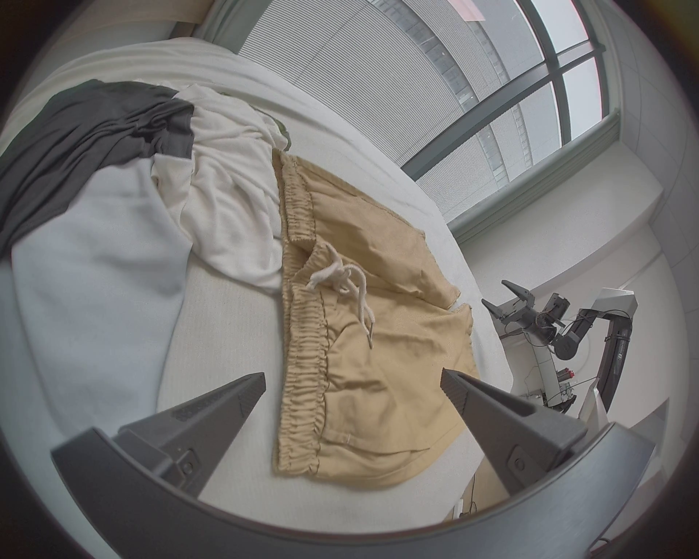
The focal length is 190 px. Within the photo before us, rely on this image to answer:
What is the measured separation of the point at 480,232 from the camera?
1.685 m

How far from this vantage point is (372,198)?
38.3 cm

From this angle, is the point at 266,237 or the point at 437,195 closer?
the point at 266,237

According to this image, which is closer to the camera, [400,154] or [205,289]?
[205,289]

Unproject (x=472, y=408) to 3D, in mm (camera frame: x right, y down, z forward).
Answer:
(52, 54, 60)

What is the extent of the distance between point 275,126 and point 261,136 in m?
0.059

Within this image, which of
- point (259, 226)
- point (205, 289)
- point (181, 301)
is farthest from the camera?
point (259, 226)

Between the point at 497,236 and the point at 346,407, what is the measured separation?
2201 millimetres

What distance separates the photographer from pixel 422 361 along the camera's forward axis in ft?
0.822

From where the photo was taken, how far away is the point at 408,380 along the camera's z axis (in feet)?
0.703

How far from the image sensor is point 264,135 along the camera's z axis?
6.73 inches

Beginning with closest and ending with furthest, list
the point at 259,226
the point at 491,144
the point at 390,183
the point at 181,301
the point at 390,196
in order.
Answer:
the point at 181,301
the point at 259,226
the point at 390,196
the point at 390,183
the point at 491,144

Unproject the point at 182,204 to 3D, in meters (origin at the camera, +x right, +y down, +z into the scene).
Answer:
(-0.117, -0.053, 0.100)

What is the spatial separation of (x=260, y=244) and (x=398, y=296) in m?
0.199

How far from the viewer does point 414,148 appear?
1.148 metres

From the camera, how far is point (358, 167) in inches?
18.04

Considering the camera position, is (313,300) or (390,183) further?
(390,183)

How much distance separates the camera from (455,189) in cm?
136.0

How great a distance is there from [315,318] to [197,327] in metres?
0.086

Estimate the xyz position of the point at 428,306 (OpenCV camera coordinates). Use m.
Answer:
(0.146, 0.048, 0.326)

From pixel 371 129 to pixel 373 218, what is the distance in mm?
1073

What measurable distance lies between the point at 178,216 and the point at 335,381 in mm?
161

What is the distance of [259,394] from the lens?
8.4 centimetres
